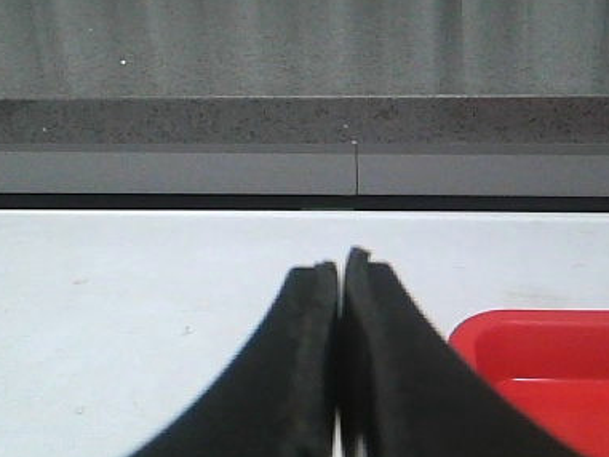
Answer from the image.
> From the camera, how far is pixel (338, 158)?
The distance between the lens and pixel (338, 158) is 635 millimeters.
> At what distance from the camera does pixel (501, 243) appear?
Pixel (501, 243) sits 583 millimeters from the camera.
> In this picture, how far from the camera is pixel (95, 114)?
From where the picture was taken, pixel (95, 114) is about 638 millimeters away.
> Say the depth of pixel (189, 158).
The camera's distance to pixel (189, 158) comes out to 650 millimeters.
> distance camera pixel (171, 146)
Along the camera's viewing axis, pixel (171, 146) is 645 millimeters out.
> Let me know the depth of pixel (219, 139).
The camera is separated from pixel (219, 139) by 637 millimeters.
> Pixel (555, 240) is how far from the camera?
From where the picture was taken, pixel (555, 240) is about 583 millimeters away.
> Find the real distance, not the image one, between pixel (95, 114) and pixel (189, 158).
Going straight from pixel (95, 114) to pixel (189, 158) covers 83 millimeters.
